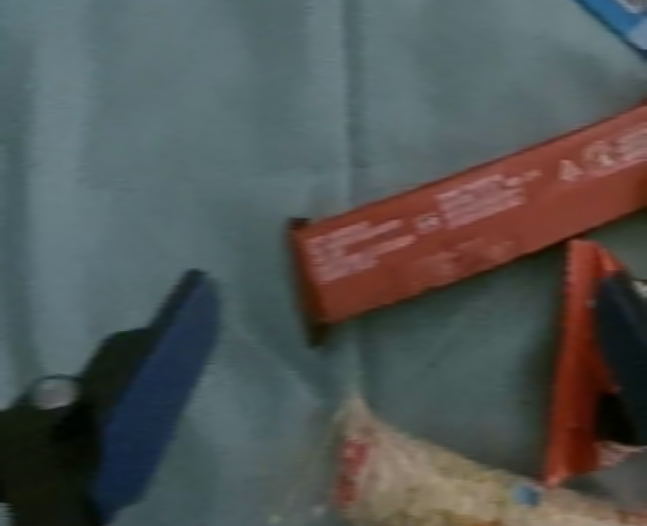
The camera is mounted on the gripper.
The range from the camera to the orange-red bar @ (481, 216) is 145 mm.
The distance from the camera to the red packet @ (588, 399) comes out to 136 mm.
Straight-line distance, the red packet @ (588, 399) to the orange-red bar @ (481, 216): 56 mm.
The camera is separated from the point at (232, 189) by 170 mm.
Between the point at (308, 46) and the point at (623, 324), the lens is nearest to the point at (623, 324).
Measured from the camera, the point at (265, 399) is 162 mm away.
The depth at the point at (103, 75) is 181 mm.
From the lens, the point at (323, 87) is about 168 mm away.
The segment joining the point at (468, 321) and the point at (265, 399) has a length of 60 mm.
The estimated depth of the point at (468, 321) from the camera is 156 mm.
